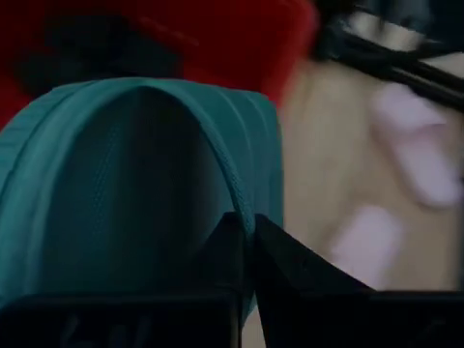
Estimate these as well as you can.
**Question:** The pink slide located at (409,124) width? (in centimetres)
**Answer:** Just about 10.2 centimeters.

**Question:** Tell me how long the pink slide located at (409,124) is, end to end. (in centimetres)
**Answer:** I'd guess 24.8 centimeters.

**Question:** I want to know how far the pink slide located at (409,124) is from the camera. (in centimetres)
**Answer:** It's 54.8 centimeters away.

